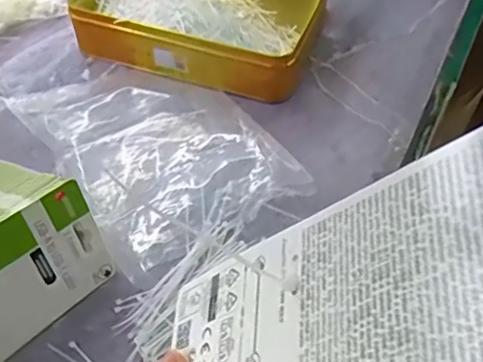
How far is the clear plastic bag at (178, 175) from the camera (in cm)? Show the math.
Edges: (16, 88), (151, 282)
Real size ~ 22.2 cm
Size in pixels = sqrt((151 - 16)**2 + (282 - 88)**2) = 236 px
Focal length ~ 570 px
Depth = focal length * real size / size in pixels = 570 * 22.2 / 236 = 53.6 cm
